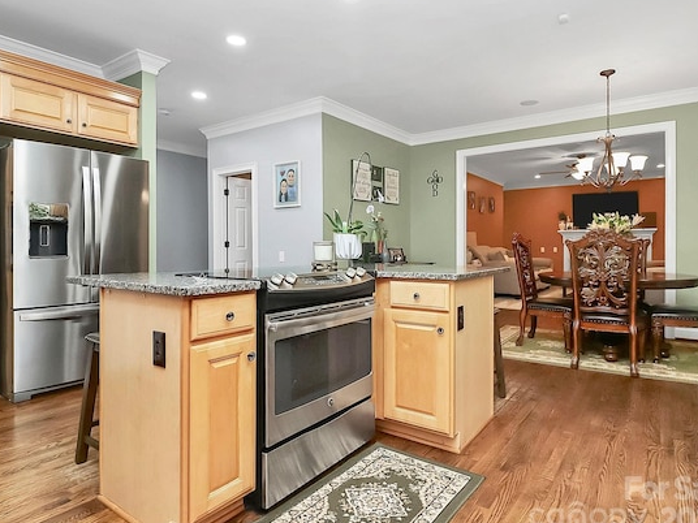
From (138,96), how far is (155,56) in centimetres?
36

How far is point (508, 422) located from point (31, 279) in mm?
3171

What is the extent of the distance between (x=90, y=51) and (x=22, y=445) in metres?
2.87

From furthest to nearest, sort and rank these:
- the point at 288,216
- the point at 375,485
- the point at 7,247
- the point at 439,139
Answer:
1. the point at 439,139
2. the point at 288,216
3. the point at 7,247
4. the point at 375,485

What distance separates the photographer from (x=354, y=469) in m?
2.02

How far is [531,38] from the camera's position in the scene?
3332 millimetres

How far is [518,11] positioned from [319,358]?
8.62 ft

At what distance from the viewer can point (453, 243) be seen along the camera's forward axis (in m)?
6.05

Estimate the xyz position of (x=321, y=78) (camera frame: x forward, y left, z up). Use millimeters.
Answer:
(4106, 260, 1703)

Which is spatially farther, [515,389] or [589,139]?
[589,139]

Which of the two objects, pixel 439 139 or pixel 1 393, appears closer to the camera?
pixel 1 393

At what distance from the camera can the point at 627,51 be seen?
3.57m

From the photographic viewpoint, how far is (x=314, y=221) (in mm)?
4812

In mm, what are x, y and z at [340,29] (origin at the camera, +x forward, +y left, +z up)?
(3174, 61, 1672)

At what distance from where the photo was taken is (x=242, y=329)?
5.25ft

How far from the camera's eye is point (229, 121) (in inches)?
213

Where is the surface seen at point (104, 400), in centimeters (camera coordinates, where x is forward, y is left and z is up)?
(172, 95, -54)

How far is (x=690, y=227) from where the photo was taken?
465cm

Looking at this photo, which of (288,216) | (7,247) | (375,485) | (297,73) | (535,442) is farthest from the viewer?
(288,216)

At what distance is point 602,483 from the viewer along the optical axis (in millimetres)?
1921

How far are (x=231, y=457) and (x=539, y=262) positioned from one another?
362 inches

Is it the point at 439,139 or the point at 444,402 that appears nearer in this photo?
the point at 444,402

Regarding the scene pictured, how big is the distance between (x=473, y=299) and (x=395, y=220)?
145 inches
